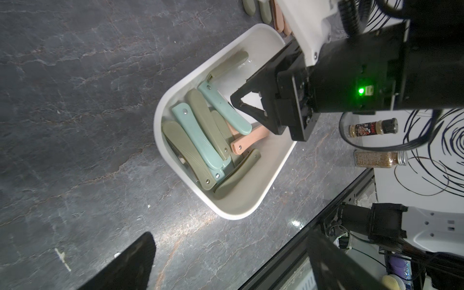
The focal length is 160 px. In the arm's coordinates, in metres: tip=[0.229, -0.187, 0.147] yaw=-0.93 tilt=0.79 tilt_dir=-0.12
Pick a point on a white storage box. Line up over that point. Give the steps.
White storage box: at (260, 41)
Spot straight below the gripper: (167, 195)
Error right in the picture ≈ 0.123 m
Error up in the picture ≈ 0.217 m
Picture right, in the arm's axes = (cos(yaw), sin(yaw)) = (cos(-0.93), sin(-0.93)) = (0.598, -0.802)
Picture up, in the arm's axes = (-sin(yaw), cos(yaw)) = (0.802, 0.598)
Move = error right × picture right + error up × picture up = 0.123 × (0.598, -0.802) + 0.217 × (0.802, 0.598) = (0.248, 0.031) m
Target = tip + move = (0.229, -0.187) + (0.248, 0.031) = (0.477, -0.156) m
Length of the move = √(0.248² + 0.031²) = 0.250 m
Lined up before the move (within 0.02 m)? 0.250 ≥ 0.02, so no
